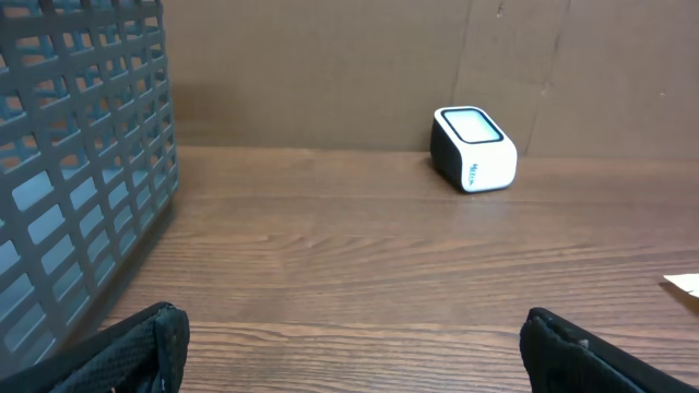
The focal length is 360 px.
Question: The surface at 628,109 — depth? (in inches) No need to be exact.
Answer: 23

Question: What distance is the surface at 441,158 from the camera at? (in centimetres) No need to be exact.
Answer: 53

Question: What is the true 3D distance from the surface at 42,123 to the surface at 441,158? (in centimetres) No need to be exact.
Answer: 46

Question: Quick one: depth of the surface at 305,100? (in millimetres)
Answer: 582

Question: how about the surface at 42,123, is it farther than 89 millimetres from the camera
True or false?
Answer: true

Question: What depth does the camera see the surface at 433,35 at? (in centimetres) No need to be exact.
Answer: 53

